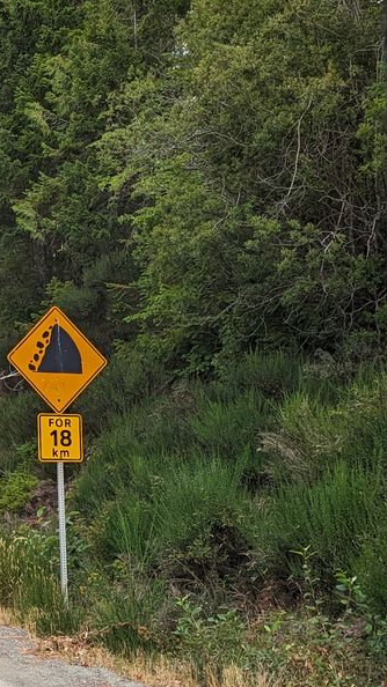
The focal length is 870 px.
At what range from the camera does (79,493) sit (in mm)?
13450

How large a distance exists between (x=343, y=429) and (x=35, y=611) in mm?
3883

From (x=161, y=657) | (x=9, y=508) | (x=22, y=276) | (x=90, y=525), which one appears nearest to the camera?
(x=161, y=657)

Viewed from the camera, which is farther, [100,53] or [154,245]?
[100,53]

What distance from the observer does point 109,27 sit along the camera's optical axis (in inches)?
673

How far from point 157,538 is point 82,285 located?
992 centimetres

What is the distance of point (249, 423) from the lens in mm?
11292

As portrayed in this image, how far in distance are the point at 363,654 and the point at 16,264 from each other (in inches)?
587

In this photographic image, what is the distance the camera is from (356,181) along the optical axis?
40.5 feet

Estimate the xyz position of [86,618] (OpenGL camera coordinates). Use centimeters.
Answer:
(-109, -282, -866)

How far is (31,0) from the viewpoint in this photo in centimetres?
2012

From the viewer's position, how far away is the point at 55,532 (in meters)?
12.6

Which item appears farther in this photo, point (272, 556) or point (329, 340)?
point (329, 340)

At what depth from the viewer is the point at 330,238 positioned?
11.8 m

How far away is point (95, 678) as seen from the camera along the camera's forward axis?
6.96 m

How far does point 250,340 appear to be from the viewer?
13.0 m

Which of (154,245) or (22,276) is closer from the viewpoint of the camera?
(154,245)

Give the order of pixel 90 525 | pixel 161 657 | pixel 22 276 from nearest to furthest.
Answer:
1. pixel 161 657
2. pixel 90 525
3. pixel 22 276

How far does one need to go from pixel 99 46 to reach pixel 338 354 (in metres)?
8.92

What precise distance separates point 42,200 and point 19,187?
2066 mm

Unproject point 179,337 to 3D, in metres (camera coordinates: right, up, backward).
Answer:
(-0.24, 0.09, -14.09)

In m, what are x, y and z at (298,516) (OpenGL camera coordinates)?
(1.06, -1.75, -8.77)

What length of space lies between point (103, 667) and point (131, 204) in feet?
39.3
